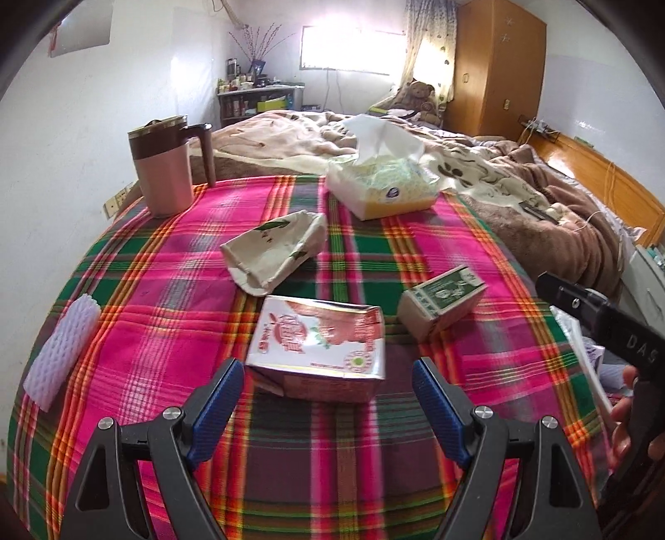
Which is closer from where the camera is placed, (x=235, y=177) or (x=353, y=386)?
(x=353, y=386)

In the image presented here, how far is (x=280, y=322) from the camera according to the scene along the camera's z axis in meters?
0.142

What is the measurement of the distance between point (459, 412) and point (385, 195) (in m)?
0.247

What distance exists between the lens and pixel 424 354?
17.1 cm

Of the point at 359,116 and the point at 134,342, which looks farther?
the point at 359,116

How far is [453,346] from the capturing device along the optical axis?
17.6 cm

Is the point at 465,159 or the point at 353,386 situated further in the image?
the point at 465,159

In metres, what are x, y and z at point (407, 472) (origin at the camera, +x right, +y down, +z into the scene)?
(0.044, 0.103, 0.114)

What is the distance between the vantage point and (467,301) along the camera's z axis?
173 mm

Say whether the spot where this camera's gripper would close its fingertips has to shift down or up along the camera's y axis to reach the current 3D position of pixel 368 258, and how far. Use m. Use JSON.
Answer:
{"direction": "up", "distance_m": 0.067}

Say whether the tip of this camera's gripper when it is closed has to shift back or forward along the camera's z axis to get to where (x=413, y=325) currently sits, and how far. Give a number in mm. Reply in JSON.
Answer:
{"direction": "forward", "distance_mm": 46}

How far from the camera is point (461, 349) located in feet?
0.570

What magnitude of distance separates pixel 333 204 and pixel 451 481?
31.1cm

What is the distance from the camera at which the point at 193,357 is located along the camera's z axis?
15.7cm

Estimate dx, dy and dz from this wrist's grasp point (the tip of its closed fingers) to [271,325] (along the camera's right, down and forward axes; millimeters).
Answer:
(-33, -16, 10)

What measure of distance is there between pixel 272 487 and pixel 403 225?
28.4 cm

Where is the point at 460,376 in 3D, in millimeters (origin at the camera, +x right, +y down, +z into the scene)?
(93, 60, 158)

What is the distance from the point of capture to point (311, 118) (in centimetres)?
112.5

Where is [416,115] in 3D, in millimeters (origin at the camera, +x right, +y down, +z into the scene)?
(779, -1599, 1816)

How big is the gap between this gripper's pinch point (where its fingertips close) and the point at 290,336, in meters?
0.025

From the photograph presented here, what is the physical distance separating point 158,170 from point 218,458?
320 mm

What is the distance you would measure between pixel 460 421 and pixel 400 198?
263 mm

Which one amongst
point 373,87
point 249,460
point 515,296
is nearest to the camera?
point 249,460

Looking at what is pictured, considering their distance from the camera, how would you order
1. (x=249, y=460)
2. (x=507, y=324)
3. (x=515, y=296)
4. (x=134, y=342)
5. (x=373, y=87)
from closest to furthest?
(x=249, y=460), (x=134, y=342), (x=507, y=324), (x=515, y=296), (x=373, y=87)

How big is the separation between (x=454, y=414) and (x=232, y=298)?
0.585ft

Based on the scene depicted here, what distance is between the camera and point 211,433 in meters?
0.074

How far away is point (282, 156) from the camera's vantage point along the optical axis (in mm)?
588
